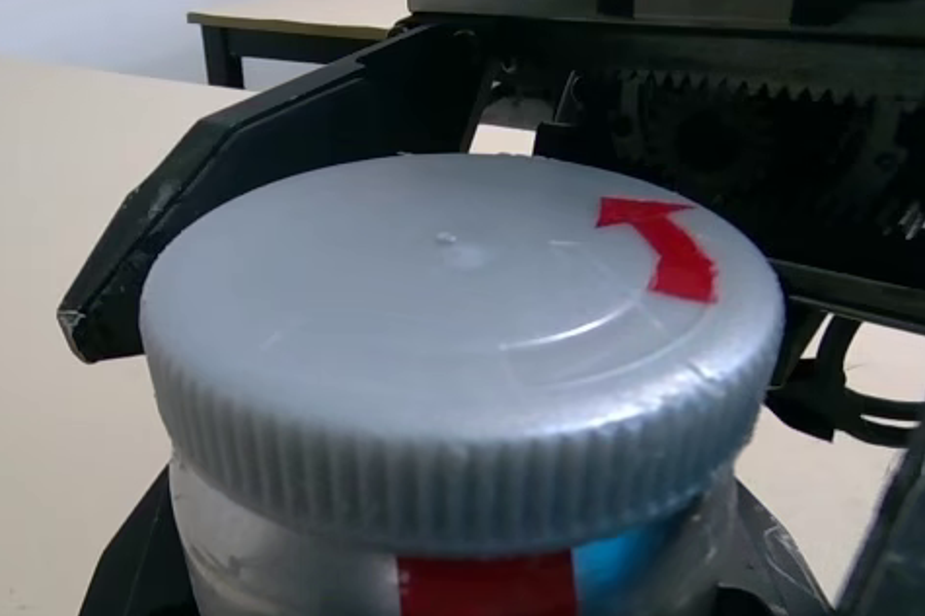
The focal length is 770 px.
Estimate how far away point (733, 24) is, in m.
0.101
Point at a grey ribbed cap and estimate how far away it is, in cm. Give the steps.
Pixel: (409, 353)
Opposite edges: (147, 354), (774, 354)
Span in the image = 774 - 147 = 627 px
Real span ≈ 5.5 cm
Distance = focal length · real span / span in the image = 770 · 5.5 / 627 = 6.8 cm
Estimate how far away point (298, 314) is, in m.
0.070
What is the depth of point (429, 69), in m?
0.129
